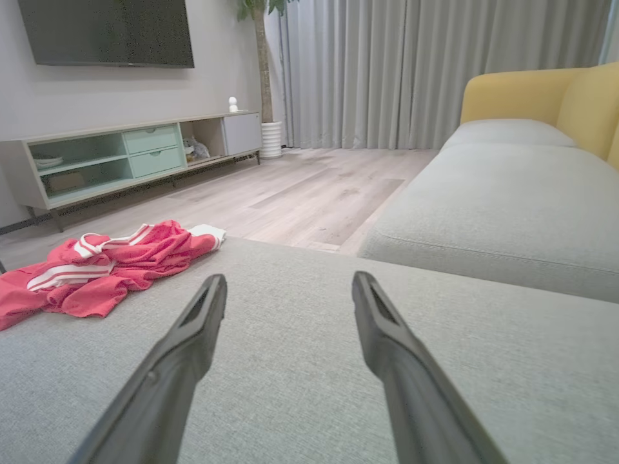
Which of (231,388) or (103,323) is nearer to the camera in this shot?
(231,388)

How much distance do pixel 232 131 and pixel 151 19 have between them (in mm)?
945

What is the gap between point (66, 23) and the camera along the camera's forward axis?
177.8cm

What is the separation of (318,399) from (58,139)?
6.642 ft

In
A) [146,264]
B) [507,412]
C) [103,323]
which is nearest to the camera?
[507,412]

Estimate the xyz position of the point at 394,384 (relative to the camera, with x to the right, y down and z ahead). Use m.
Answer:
(0.019, 0.034, 0.071)

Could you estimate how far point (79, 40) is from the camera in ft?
6.076

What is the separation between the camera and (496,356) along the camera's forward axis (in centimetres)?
24.8

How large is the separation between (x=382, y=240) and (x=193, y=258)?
1.168 ft

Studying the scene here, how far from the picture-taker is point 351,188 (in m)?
2.224

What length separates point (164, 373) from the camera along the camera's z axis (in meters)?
0.065

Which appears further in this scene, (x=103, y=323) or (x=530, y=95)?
(x=530, y=95)

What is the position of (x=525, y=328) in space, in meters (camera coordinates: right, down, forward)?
(0.188, 0.085, 0.283)

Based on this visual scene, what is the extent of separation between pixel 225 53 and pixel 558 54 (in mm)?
2884

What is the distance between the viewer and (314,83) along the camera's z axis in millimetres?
3801

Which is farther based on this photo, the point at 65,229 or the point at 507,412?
the point at 65,229

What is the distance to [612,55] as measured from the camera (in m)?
2.379

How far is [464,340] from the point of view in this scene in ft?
0.873

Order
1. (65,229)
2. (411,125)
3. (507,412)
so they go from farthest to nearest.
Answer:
(411,125) → (65,229) → (507,412)

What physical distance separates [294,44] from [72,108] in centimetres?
261.4

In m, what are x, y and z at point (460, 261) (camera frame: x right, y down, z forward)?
(0.254, 0.050, 0.551)

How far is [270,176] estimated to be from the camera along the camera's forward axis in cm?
266.1

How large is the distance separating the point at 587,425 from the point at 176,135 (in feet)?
8.176
